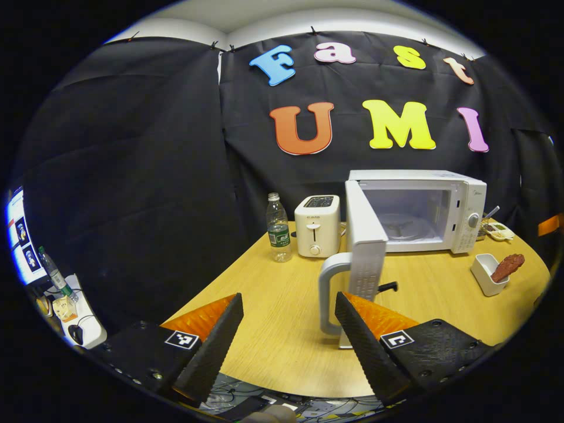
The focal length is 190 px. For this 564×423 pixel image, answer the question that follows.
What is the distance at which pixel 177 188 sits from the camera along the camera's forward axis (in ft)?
2.299

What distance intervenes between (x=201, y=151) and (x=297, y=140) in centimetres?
44.5

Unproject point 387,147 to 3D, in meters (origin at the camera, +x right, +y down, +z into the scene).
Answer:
(0.473, -0.335, 0.708)

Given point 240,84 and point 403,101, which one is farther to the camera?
point 240,84

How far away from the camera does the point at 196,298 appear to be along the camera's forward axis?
0.380m

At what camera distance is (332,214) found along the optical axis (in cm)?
47.1

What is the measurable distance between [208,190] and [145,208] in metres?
0.307

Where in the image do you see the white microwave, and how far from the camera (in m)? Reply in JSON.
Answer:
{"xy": [436, 205], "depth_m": 0.424}

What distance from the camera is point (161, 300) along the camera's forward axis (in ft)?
2.079

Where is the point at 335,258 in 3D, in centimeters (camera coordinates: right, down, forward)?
(5.4, 5.5, 18.2)

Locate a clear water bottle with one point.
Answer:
[278, 228]

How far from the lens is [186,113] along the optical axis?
26.26 inches

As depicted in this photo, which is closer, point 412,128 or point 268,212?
point 268,212

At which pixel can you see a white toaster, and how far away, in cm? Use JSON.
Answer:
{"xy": [317, 226], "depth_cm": 47.9}

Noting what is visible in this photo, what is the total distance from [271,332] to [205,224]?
2.138ft

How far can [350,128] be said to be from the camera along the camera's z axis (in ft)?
2.406

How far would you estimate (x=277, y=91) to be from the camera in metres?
0.766

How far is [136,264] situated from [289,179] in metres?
0.812

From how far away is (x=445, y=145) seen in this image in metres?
0.597

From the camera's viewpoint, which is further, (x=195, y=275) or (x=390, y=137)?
(x=195, y=275)
